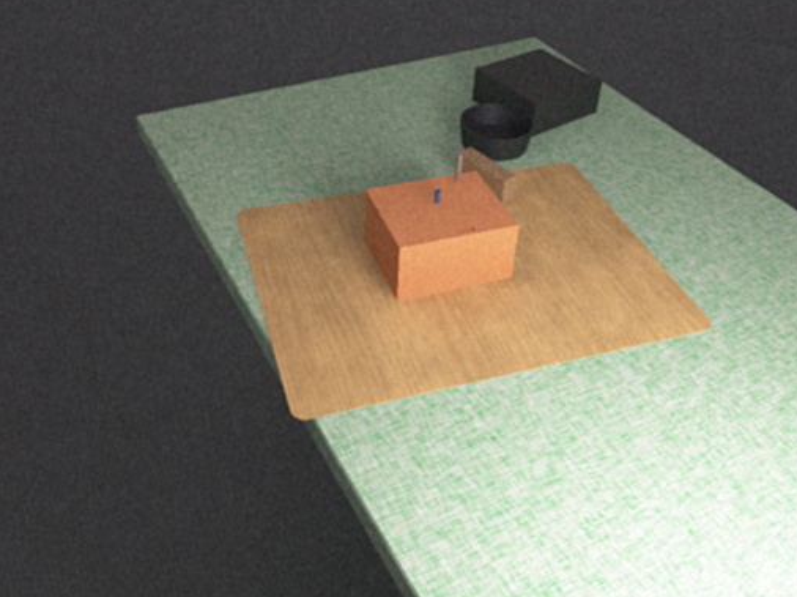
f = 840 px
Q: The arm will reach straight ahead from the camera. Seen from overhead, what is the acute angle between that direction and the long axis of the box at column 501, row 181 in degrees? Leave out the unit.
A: 41
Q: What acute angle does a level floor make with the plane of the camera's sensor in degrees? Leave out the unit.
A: 49
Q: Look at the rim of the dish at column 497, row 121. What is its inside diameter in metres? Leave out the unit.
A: 0.090
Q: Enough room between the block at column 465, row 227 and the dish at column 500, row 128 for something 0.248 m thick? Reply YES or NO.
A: NO
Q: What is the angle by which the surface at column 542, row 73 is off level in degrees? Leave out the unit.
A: 0
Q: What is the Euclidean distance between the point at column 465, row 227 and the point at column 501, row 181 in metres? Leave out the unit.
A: 0.155
